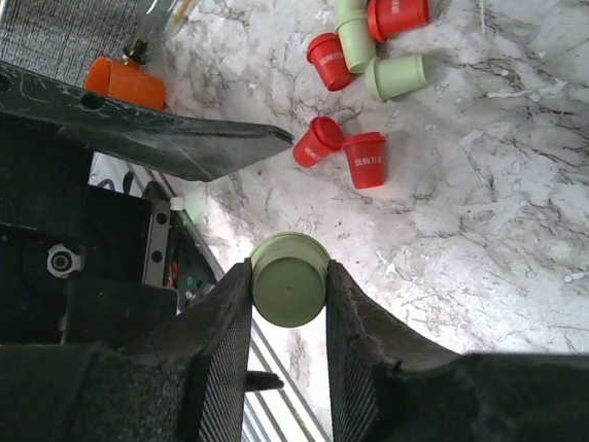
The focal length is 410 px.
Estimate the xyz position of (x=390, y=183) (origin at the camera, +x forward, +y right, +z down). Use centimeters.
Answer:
(33.2, 7.9, -3.0)

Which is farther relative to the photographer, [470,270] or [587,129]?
[470,270]

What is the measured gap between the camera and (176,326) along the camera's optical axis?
0.286 feet

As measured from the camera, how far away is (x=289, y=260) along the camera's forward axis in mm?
128

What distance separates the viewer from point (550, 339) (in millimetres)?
249

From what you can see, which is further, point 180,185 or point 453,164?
point 180,185

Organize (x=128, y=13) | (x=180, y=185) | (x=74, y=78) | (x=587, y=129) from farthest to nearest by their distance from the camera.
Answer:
(x=74, y=78)
(x=128, y=13)
(x=180, y=185)
(x=587, y=129)

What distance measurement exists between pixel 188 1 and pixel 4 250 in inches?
19.72

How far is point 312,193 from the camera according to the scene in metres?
0.385

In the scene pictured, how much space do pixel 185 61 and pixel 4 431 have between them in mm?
586

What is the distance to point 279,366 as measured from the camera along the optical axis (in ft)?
1.289

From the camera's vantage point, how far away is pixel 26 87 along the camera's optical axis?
15.5cm

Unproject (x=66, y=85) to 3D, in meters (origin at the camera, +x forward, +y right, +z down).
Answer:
(0.161, -0.091, -0.054)

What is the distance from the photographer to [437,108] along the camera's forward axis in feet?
1.022

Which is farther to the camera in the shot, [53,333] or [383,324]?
[53,333]

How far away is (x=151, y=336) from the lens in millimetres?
82

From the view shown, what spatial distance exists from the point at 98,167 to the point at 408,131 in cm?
58.2

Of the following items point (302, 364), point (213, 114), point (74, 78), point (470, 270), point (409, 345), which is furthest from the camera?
point (74, 78)

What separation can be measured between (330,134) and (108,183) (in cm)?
46.9

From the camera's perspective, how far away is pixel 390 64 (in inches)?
12.17

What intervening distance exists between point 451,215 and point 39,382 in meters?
0.298

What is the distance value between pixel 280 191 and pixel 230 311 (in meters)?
0.321

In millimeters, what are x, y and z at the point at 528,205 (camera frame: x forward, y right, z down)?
(264, 154, -10)
